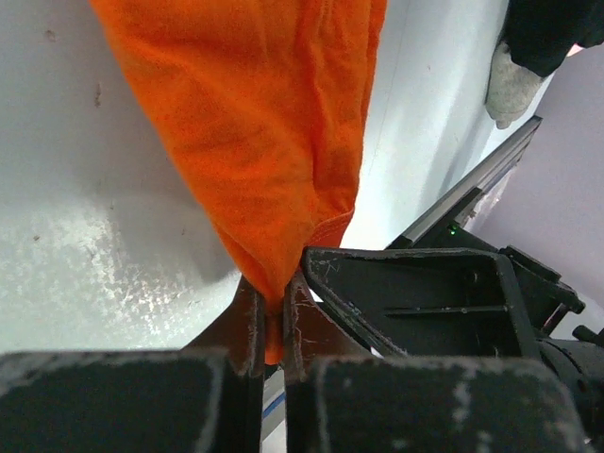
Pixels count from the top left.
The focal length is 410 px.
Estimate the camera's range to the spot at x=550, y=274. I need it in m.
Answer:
0.421
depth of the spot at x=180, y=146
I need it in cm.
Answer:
10.3
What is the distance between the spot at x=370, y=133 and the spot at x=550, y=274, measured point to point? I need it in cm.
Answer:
30.5
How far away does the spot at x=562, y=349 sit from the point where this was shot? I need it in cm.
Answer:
21.5
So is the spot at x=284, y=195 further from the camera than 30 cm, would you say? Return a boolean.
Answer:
false
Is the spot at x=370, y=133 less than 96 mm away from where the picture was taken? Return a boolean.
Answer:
false
